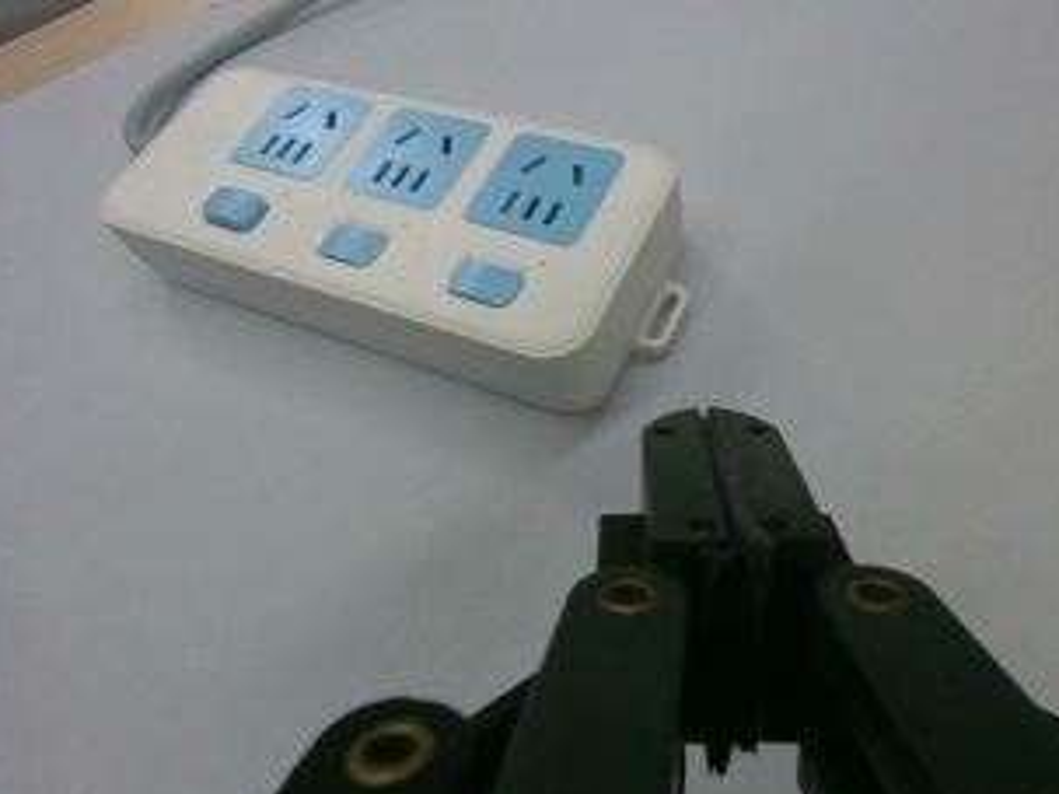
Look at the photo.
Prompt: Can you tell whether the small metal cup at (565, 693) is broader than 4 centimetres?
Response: There isn't a small metal cup in this view.

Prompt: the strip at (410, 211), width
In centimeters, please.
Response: I'd put it at 7.4 centimetres.

